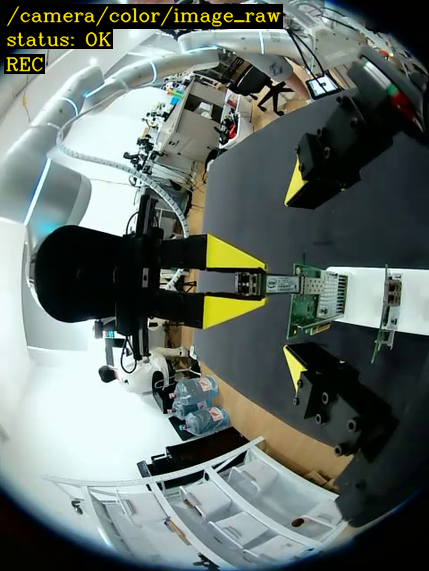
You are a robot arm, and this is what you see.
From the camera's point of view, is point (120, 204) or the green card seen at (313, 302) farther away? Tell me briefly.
That would be point (120, 204).
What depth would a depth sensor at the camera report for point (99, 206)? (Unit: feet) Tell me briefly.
Close to 8 feet.
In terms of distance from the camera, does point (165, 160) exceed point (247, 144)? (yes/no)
Yes.
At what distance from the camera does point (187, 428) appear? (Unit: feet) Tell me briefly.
It's roughly 4 feet from the lens.
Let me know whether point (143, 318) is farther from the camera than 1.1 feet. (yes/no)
No.
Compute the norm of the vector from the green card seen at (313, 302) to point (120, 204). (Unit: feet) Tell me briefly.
About 10 feet.
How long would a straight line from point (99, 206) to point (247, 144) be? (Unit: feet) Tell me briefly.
roughly 9 feet
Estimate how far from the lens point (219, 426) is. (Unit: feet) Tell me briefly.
Looks like 5 feet.
